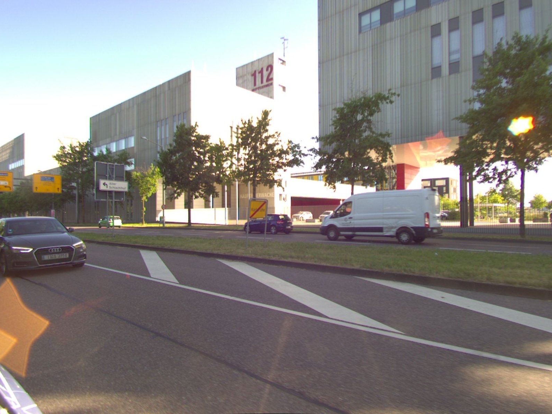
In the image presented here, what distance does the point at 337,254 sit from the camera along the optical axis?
9.63m

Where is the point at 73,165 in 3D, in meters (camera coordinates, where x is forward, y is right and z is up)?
(53.32, -31.46, 6.25)

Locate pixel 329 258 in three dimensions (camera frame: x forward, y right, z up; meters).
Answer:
(8.62, 1.35, -1.26)

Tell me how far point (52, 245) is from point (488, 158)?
21396 mm

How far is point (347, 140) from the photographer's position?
23.7 m

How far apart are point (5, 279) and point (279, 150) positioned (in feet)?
75.3

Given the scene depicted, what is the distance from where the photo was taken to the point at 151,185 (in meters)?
43.4

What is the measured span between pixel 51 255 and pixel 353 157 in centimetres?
2053

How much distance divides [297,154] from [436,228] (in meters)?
17.3

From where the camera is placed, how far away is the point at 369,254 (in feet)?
32.1

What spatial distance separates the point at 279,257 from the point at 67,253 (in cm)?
611

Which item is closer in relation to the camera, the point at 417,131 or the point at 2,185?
the point at 417,131

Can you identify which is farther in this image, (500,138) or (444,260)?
(500,138)

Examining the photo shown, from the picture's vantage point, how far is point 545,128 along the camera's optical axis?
1687 centimetres

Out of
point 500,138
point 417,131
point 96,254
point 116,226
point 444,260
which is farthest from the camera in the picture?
point 116,226

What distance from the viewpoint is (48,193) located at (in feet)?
184

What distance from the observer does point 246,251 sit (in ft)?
35.1

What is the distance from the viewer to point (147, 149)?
2246 inches

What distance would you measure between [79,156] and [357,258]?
196ft

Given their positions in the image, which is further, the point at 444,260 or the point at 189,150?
the point at 189,150

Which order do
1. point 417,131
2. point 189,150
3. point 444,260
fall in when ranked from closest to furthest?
point 444,260
point 417,131
point 189,150

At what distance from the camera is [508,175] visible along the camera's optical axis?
18.7m

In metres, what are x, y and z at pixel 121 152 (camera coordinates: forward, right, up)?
(52.00, -23.38, 8.00)
